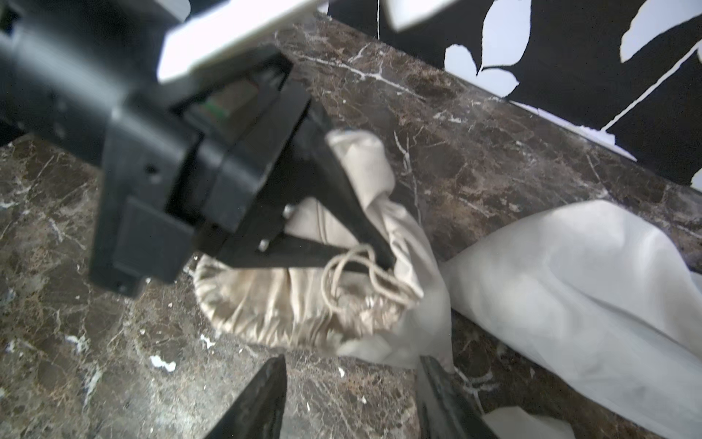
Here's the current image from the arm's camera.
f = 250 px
- Taking depth into account, what's the distance between the surface at [129, 212] and the surface at [554, 195], in metres? Format: JSON
- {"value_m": 0.418}
- What is the distance between the camera and the brown marble tabletop at [114, 361], in metres? Format: JSON
- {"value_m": 0.249}
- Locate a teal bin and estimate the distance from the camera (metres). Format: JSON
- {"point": null, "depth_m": null}
- What distance is the surface at [633, 206] from the camera at, in metres? Format: JSON
- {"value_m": 0.311}
